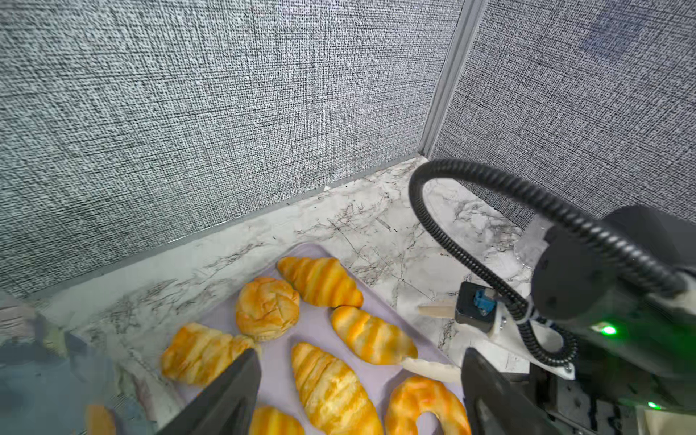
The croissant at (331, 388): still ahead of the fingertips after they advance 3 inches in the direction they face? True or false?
true
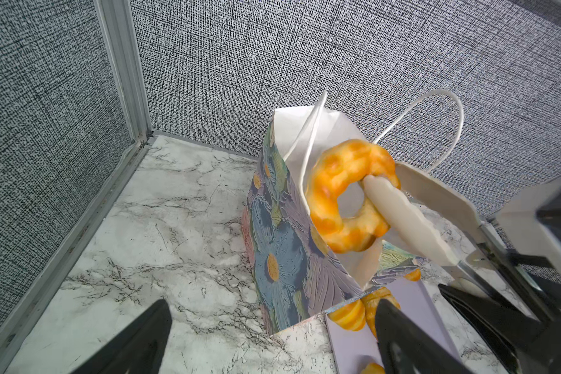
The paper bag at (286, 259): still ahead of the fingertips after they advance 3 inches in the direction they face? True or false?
true
